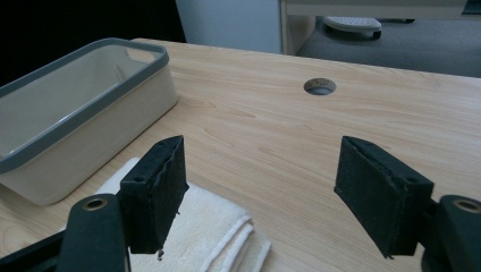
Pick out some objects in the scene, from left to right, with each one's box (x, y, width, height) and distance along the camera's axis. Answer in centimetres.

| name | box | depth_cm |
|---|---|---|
| white plastic basket | [0, 39, 177, 166] | 25.8 |
| folded white towel | [98, 158, 173, 114] | 19.2 |
| office chair base | [323, 17, 58, 23] | 167.3 |

